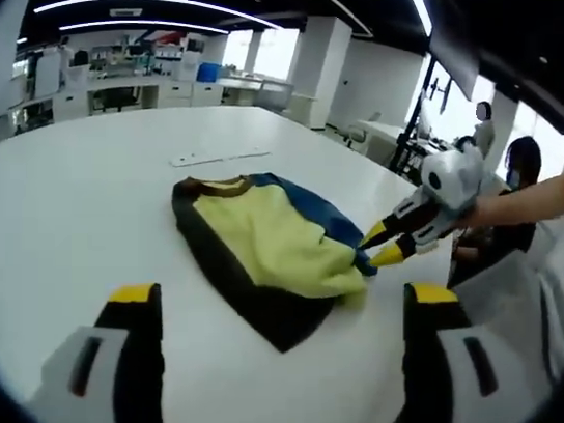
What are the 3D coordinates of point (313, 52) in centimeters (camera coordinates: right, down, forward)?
(66.1, -322.7, 357.1)

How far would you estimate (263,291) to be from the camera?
23.6 cm

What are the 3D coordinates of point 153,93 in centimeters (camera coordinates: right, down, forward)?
(-141.1, -126.0, 183.6)

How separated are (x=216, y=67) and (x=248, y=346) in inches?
110.92

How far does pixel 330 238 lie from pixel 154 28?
7.295 m

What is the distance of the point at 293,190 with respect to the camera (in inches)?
17.18

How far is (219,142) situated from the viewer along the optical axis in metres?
0.612

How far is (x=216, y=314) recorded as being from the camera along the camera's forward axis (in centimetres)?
21.6

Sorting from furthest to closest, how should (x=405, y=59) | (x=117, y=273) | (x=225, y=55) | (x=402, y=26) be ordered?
(x=225, y=55) → (x=405, y=59) → (x=402, y=26) → (x=117, y=273)

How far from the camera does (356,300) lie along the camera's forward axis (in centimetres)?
27.5

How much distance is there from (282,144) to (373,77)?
4.798m

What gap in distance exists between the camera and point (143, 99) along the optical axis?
2096 millimetres

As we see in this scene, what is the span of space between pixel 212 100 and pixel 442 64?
233.6cm

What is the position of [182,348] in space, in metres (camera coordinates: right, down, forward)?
(-0.097, 0.139, 0.171)

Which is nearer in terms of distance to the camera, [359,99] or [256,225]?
[256,225]

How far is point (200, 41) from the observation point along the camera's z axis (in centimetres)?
380.1

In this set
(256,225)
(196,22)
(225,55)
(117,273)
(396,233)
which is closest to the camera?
(117,273)

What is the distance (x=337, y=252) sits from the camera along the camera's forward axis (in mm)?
247

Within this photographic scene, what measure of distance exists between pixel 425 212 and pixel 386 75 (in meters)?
5.136

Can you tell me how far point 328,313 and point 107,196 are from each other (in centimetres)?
40.4

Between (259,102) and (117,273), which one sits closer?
(117,273)

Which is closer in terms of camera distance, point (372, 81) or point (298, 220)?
point (298, 220)

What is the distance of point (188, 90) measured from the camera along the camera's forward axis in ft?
6.417
